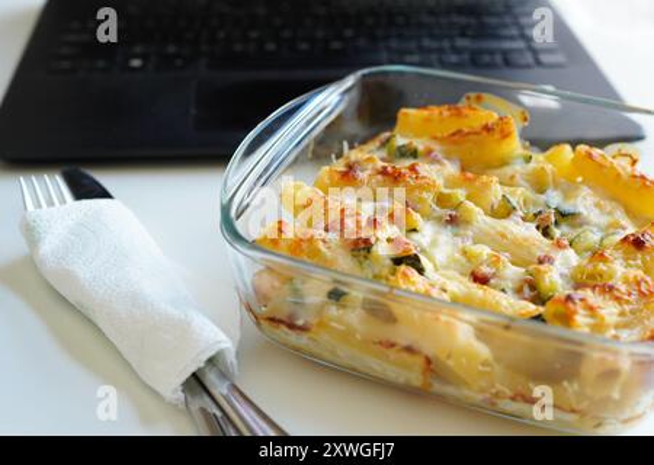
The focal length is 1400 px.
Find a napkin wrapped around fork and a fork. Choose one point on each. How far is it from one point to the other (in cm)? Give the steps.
Napkin wrapped around fork: at (128, 289), depth ≈ 66.4 cm
Fork: at (202, 384), depth ≈ 63.1 cm
Gap in the image plane ≈ 5.6 cm
Depth gap = 66.4 - 63.1 = 3.3 cm
Straight-line distance = √(gap in the image plane² + depth gap²) = √(5.6² + 3.3²) = 6.5 cm
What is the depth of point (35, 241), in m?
0.710
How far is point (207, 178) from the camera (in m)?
0.813
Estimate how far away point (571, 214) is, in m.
0.691
